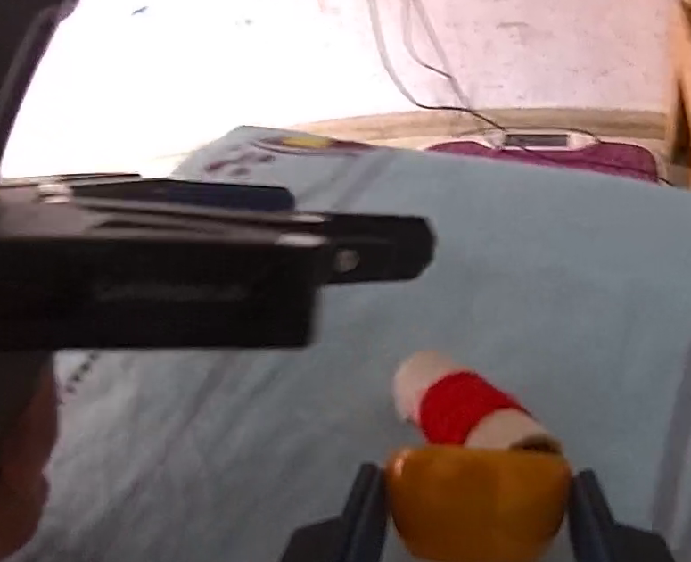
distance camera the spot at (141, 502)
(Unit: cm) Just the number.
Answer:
17.4
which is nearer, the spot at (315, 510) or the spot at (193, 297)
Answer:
spot at (193, 297)
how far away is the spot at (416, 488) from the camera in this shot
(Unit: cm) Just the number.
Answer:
10.3
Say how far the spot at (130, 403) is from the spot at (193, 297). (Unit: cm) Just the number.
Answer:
13.5
